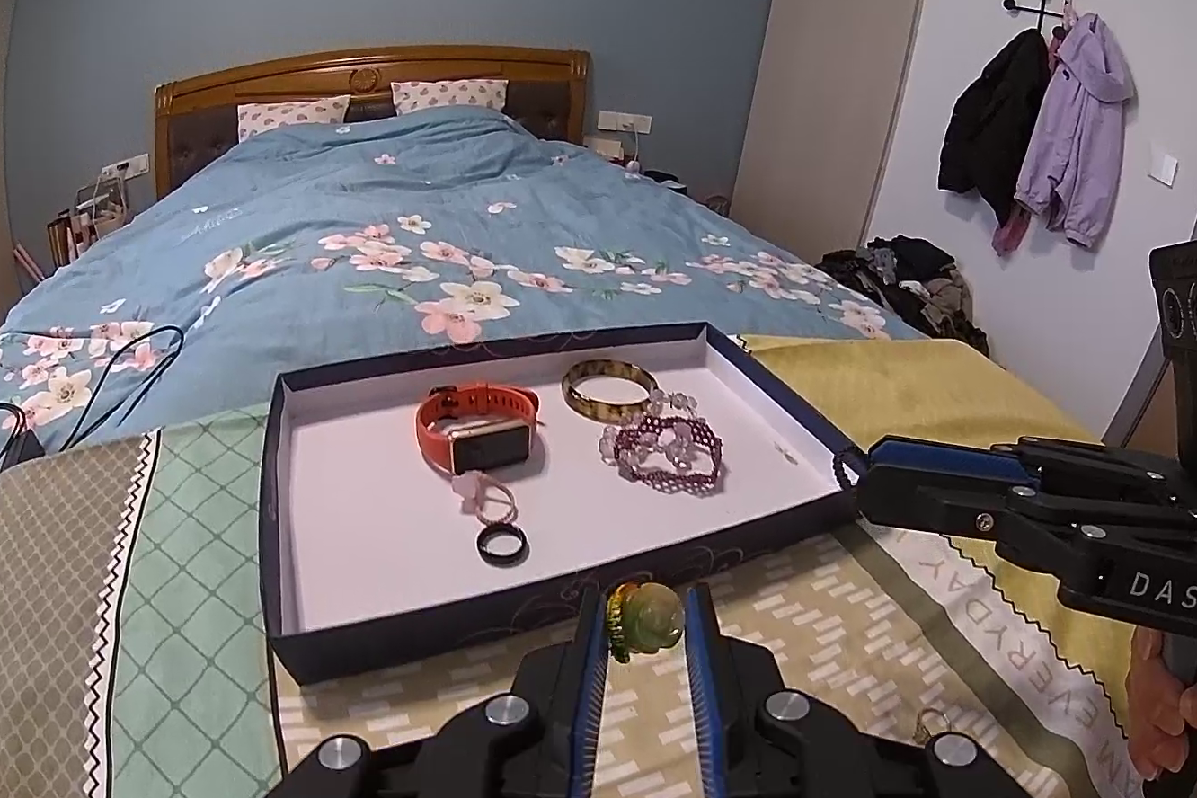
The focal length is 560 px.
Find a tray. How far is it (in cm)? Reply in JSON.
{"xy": [295, 530], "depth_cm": 22.5}
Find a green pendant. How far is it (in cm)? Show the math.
Location: (647, 622)
Edges: (641, 581), (645, 654)
Size in the image = sqrt((645 - 641)**2 + (654 - 581)**2) = 73 px
Actual size ~ 1.7 cm
Distance from the camera = focal length * actual size / size in the image = 560 * 1.7 / 73 = 13.0 cm
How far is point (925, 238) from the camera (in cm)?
170.2
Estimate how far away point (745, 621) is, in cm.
23.4
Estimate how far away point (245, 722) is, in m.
0.15
